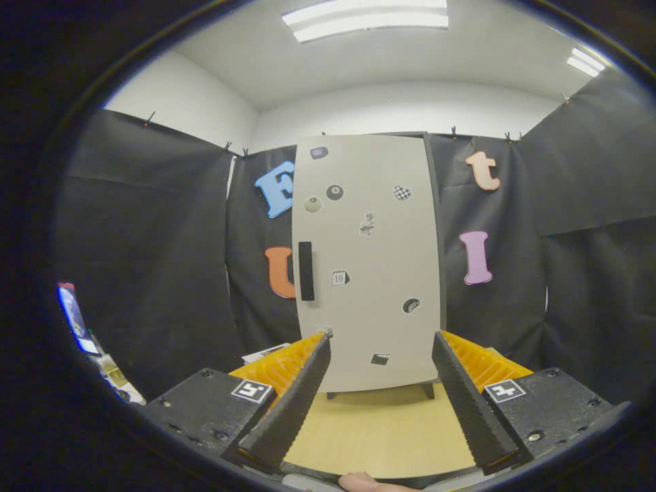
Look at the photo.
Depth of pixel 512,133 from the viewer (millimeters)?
Approx. 843 millimeters
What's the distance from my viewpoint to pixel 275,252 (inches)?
Approx. 46.4 inches
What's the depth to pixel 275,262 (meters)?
Approx. 1.172 meters
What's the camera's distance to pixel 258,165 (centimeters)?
Approx. 127.1 centimeters
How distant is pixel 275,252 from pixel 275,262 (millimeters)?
Approx. 62 millimeters
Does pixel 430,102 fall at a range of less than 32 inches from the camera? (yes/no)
No
